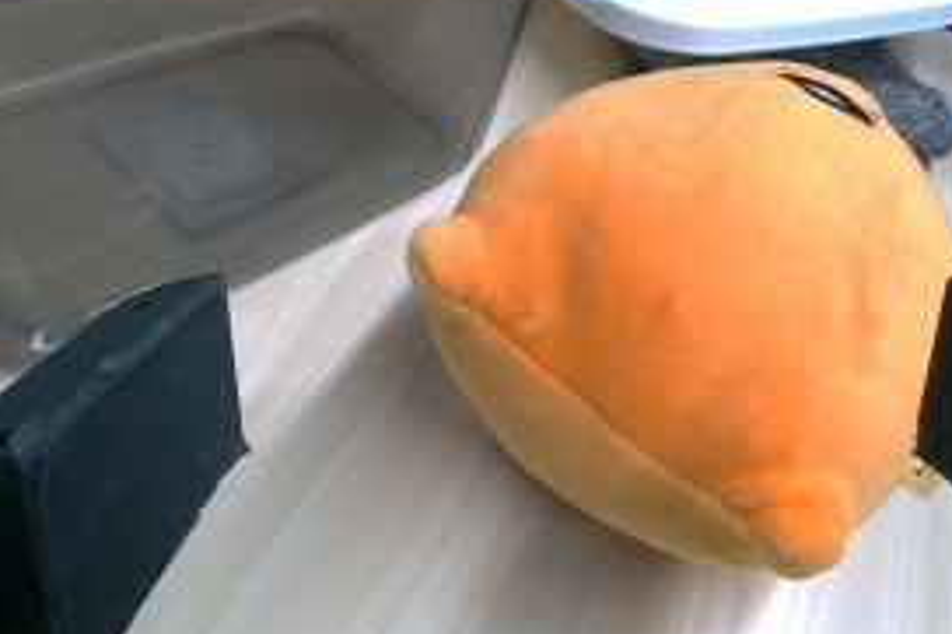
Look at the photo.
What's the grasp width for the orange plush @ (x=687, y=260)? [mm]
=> 110 mm
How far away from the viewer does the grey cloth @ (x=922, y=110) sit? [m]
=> 0.375 m
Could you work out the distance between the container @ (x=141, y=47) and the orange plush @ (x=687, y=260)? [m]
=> 0.122 m
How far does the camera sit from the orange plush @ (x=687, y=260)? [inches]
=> 5.9 in
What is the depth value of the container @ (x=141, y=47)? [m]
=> 0.160 m
